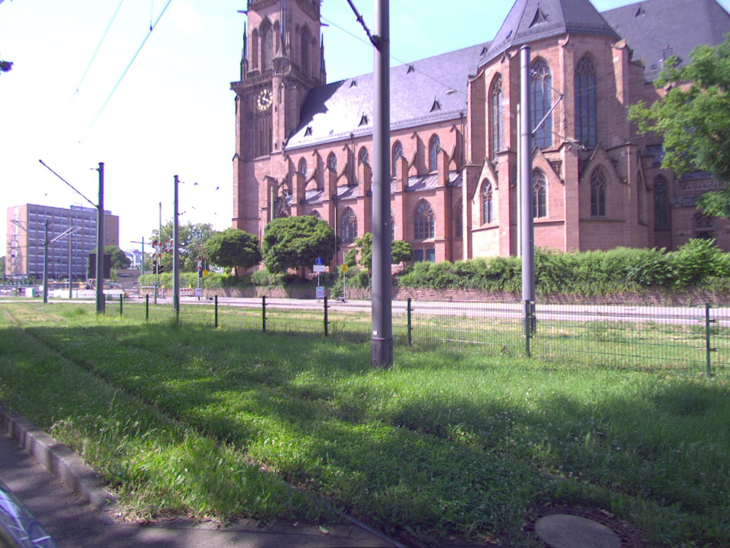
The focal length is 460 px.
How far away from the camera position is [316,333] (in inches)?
547

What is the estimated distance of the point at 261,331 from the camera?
1357 centimetres

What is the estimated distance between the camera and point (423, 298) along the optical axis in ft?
116

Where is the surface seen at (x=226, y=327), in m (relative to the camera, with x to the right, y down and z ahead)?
(-4.67, 1.74, 15.33)

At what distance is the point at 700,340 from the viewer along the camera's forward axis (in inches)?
448

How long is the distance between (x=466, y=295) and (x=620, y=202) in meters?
14.2

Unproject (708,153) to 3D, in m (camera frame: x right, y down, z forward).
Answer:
(20.78, -7.06, 27.50)

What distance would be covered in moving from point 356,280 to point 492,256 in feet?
38.6

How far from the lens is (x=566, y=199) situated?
3418cm

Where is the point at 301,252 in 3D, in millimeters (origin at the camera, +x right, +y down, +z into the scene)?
(-5824, -1898, 41651)

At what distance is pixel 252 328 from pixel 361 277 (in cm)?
2420

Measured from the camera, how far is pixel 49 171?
20.8 metres

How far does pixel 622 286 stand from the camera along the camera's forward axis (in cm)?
2622

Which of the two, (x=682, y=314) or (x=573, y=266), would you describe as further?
(x=573, y=266)

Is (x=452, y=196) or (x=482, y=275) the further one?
(x=452, y=196)

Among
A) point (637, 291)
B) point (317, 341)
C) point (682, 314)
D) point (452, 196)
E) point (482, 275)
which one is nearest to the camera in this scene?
point (317, 341)

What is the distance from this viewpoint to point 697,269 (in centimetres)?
2421

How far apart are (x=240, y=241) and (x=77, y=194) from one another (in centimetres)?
3005

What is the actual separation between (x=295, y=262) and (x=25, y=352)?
3273cm

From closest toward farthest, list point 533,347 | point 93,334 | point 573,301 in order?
1. point 533,347
2. point 93,334
3. point 573,301

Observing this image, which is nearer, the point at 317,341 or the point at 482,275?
the point at 317,341

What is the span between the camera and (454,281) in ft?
110

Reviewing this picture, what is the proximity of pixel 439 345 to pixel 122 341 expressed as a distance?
8243 mm
